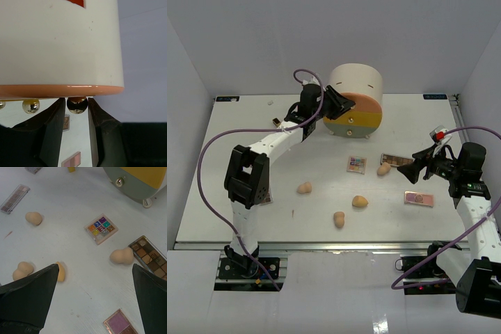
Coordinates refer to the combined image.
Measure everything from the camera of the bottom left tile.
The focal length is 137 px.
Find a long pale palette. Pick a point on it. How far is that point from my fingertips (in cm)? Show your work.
Where the fingertips would meet: at (95, 267), depth ~ 14.9 cm
Long pale palette: at (13, 198), depth ~ 51.7 cm
Ahead = object depth - fingertip depth = 51.7 - 14.9 = 36.8 cm
Right of the fingertips ~ -32.7 cm
Down from the fingertips ~ -22.4 cm
Distance = sqrt(ahead**2 + right**2 + down**2) = sqrt(36.8**2 + (-32.7)**2 + (-22.4)**2) = 54.1 cm
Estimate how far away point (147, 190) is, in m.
0.31
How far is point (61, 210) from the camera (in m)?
0.45
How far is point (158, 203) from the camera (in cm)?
38.1
